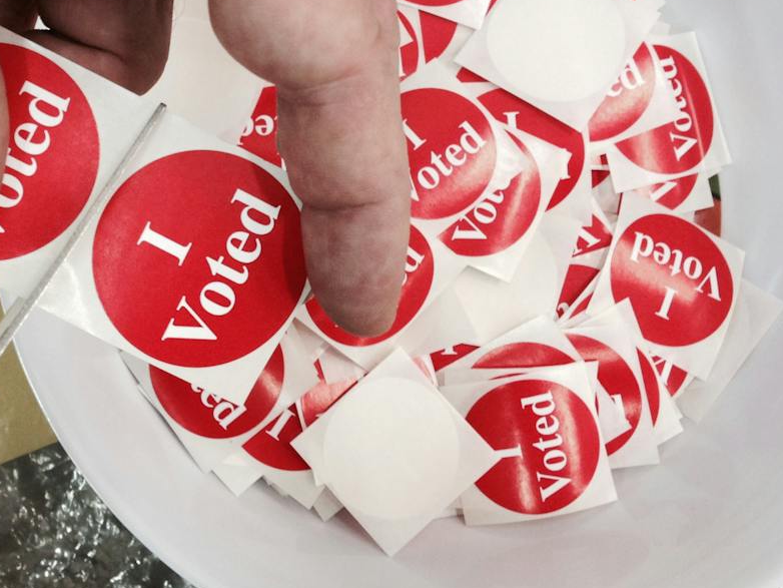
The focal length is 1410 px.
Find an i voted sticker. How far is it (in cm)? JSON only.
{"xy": [198, 257], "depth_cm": 24.7}
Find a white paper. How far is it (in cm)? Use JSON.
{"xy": [557, 40], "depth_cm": 30.7}
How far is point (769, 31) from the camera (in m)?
0.309
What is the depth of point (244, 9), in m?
0.249
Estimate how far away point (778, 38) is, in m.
0.307
